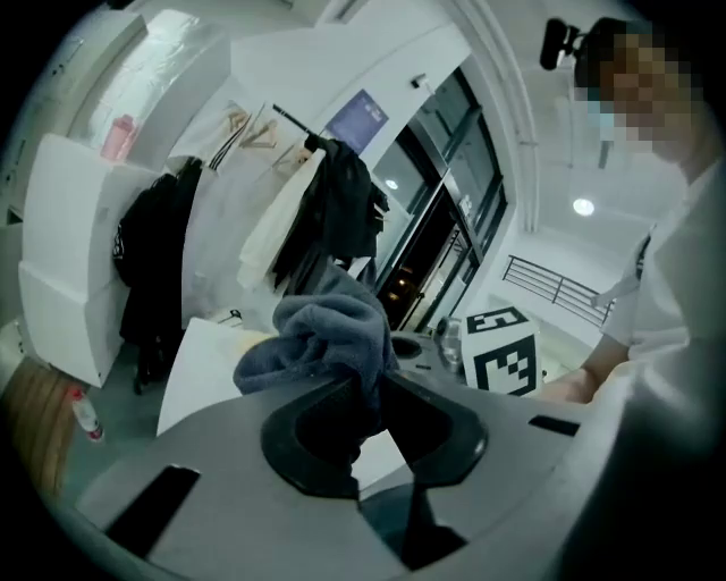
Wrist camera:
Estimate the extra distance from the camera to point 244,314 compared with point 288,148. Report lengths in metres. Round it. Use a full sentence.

Seen from the camera, point 244,314 lies further off than point 288,148 by about 0.3 m.

